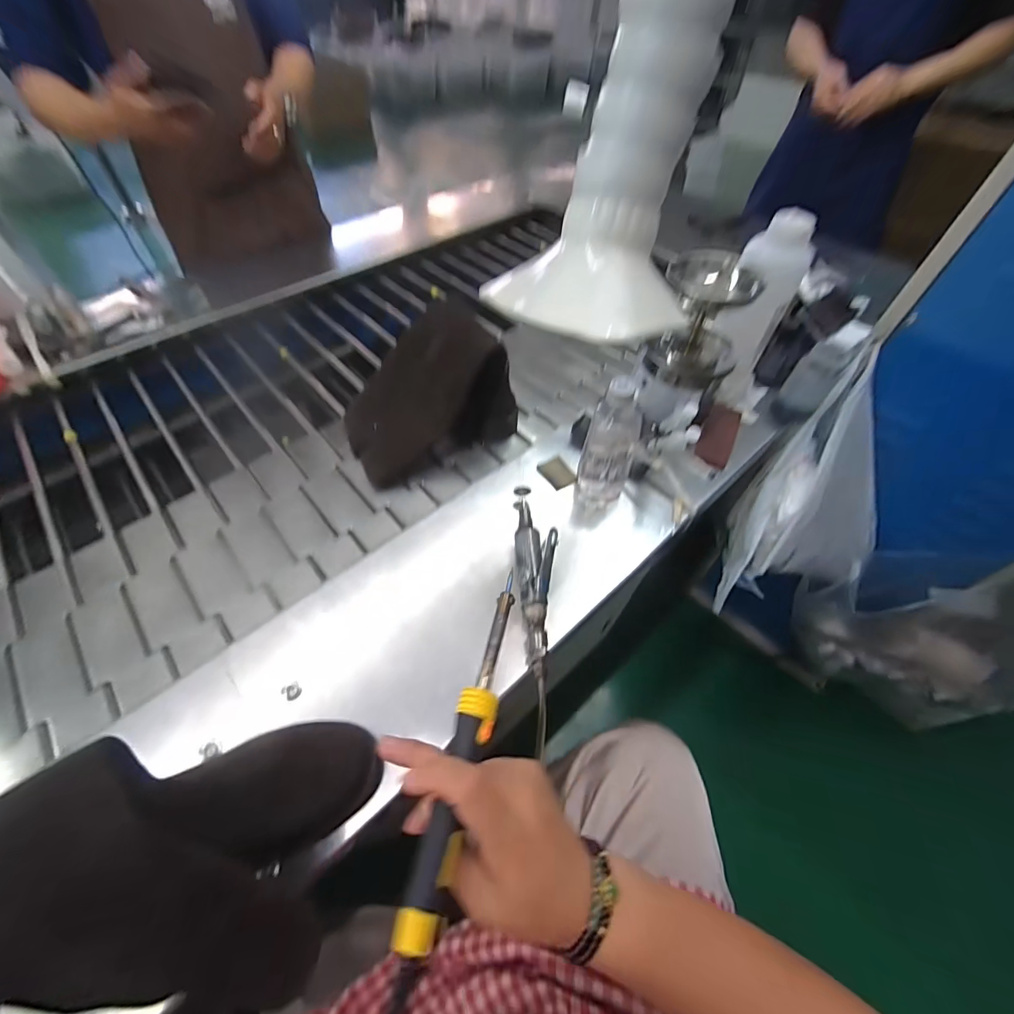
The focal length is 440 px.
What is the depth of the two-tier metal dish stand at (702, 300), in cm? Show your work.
Opposite edges: (728, 250), (674, 387)
Actual size parallel to the image plane ~ 21.5 cm
Apparent size = sqrt((728 - 674)**2 + (387 - 250)**2) = 147 px
Distance = focal length * actual size / apparent size = 440 * 21.5 / 147 = 64.4 cm
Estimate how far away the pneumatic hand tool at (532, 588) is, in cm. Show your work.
Opposite edges: (528, 488), (528, 665)
Actual size parallel to the image plane ~ 21.6 cm
Apparent size = 665 - 488 = 177 px
Distance = focal length * actual size / apparent size = 440 * 21.6 / 177 = 53.7 cm
